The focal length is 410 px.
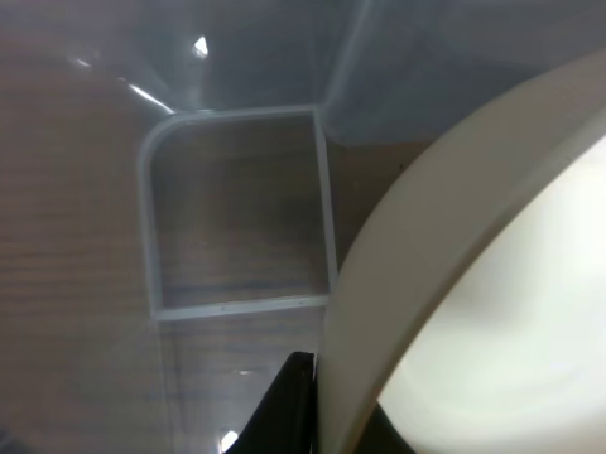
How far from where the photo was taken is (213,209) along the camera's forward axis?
157 millimetres

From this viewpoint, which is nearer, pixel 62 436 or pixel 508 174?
pixel 508 174

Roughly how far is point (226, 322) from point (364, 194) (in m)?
0.072

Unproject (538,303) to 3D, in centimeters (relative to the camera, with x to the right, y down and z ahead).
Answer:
(7.9, 2.6, 13.5)

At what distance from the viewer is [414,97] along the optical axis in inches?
6.32

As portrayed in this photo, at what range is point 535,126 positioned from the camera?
65 millimetres

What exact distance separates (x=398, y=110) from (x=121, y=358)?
0.476 ft

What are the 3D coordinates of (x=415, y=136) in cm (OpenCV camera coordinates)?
(4.4, -3.5, 16.0)

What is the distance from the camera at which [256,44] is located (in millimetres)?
160

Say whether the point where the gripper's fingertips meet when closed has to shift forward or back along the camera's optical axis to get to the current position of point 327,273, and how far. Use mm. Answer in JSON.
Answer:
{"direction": "forward", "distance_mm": 63}

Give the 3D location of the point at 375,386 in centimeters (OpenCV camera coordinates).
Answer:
(1.1, 2.4, 6.1)

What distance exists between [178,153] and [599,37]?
0.174 meters

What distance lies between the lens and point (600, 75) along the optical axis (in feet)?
0.209

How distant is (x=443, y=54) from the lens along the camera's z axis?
16.1 centimetres

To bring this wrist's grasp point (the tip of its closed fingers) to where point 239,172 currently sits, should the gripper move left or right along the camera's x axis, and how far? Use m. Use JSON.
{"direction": "left", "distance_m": 0.025}

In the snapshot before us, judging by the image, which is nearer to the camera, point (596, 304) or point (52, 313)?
point (596, 304)

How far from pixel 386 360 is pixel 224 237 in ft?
0.350

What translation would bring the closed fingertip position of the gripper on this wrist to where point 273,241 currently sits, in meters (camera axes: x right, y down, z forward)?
(-0.012, -0.028, 0.062)

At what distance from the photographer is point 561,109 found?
0.063 meters

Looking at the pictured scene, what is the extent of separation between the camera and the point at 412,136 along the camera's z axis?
160 millimetres

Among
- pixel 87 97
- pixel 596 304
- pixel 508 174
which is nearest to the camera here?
pixel 508 174

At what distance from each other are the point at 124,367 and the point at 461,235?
0.146 meters

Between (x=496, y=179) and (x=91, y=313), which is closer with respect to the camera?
(x=496, y=179)

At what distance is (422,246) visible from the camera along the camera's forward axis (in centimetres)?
6.9

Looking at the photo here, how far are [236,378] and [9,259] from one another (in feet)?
0.326

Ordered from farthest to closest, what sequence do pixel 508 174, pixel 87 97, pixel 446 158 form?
1. pixel 87 97
2. pixel 446 158
3. pixel 508 174

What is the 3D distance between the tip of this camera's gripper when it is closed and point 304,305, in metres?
0.063
